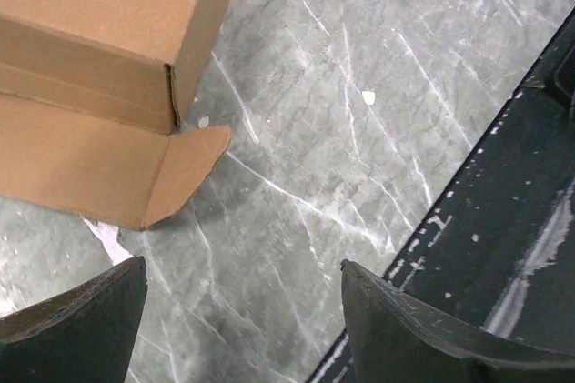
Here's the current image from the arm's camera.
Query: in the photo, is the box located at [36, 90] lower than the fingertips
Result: no
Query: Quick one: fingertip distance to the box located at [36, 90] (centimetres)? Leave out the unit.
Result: 14.9
